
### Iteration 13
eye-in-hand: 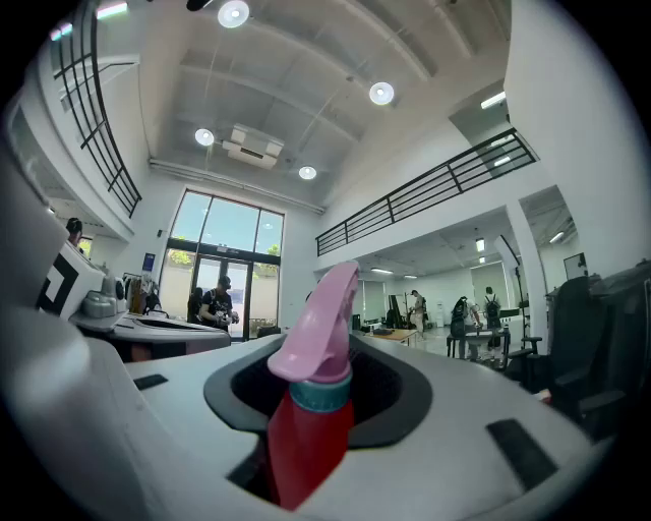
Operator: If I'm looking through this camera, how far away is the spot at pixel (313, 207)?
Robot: 4.97 m.
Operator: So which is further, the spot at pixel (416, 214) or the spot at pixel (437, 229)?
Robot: The spot at pixel (416, 214).
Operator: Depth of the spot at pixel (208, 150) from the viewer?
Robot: 2.73 m.

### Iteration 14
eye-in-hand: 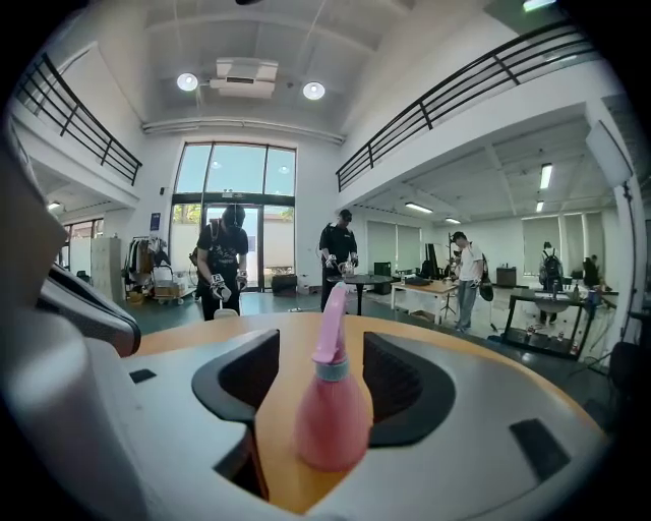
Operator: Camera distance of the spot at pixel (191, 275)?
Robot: 2.81 m.
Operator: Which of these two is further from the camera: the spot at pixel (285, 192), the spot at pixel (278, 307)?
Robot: The spot at pixel (285, 192).
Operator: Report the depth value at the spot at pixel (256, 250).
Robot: 3.48 m.
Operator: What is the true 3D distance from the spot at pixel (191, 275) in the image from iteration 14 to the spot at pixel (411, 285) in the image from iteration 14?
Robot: 4.40 m.
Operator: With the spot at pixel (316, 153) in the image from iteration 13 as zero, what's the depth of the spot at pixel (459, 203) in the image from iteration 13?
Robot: -2.20 m.
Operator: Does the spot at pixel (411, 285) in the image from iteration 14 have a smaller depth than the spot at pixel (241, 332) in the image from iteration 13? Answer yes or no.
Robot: Yes.
